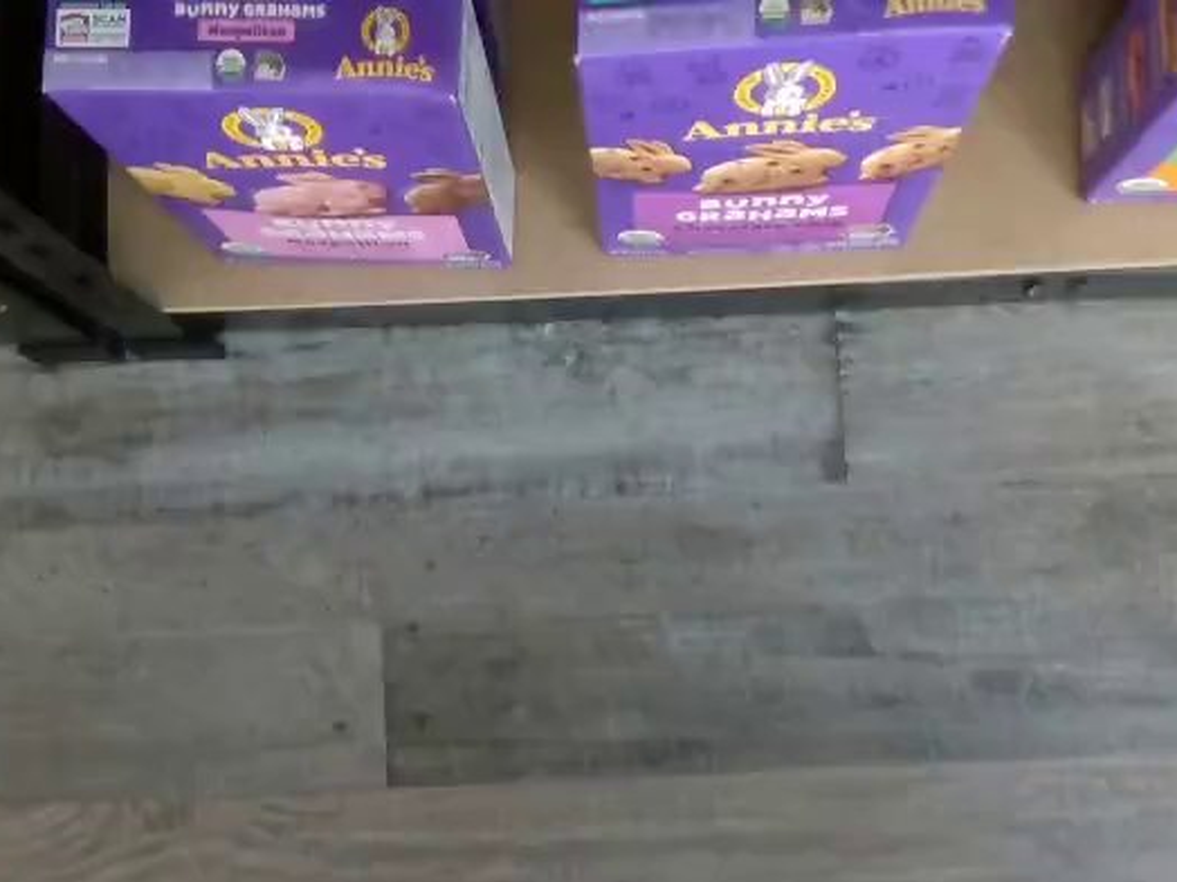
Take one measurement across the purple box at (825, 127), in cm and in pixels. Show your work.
Real size: about 13.6 cm
Edges: (587, 127), (962, 127)
Size in the image = 962 - 587 = 375 px
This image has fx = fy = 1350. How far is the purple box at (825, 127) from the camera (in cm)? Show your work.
Depth = focal length * real size / size in the image = 1350 * 13.6 / 375 = 49.0 cm
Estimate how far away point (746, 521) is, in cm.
68.5
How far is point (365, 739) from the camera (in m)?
0.687
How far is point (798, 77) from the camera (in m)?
0.453
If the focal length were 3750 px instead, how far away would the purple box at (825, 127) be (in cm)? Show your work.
Depth = focal length * real size / size in the image = 3750 * 13.6 / 375 = 136.0 cm
